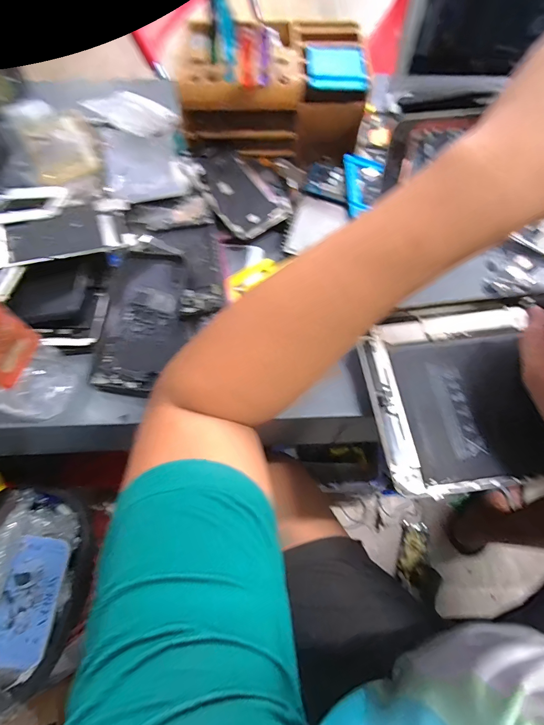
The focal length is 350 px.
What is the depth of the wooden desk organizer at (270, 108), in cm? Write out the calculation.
Edge pixels: (178, 93), (366, 93)
Physical span ≈ 22.0 cm
Apparent span = 366 - 178 = 188 px
Depth = focal length * physical span / apparent span = 350 * 22.0 / 188 = 41.0 cm
